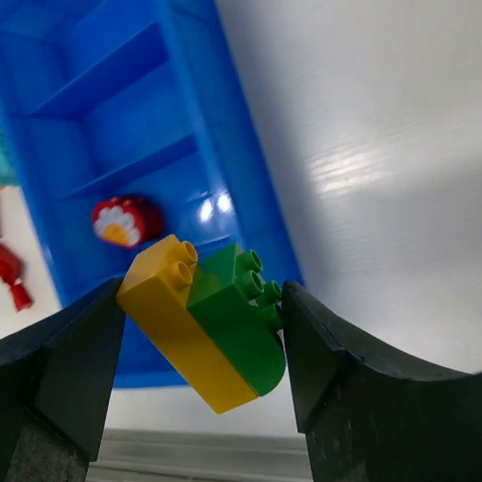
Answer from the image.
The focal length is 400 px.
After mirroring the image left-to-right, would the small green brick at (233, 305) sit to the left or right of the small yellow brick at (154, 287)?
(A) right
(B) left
B
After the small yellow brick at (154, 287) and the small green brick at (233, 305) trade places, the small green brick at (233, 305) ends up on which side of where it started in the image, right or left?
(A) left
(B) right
A
